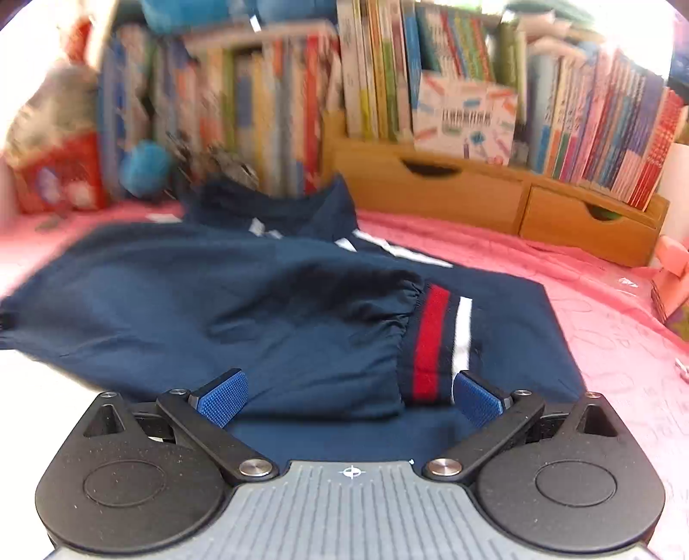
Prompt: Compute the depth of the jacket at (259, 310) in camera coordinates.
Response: 193 mm.

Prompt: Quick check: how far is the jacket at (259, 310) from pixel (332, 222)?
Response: 135 mm.

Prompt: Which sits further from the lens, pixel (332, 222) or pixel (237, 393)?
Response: Pixel (332, 222).

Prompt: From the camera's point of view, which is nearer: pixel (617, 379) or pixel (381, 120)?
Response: Pixel (617, 379).

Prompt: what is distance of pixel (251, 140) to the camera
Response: 410 mm.

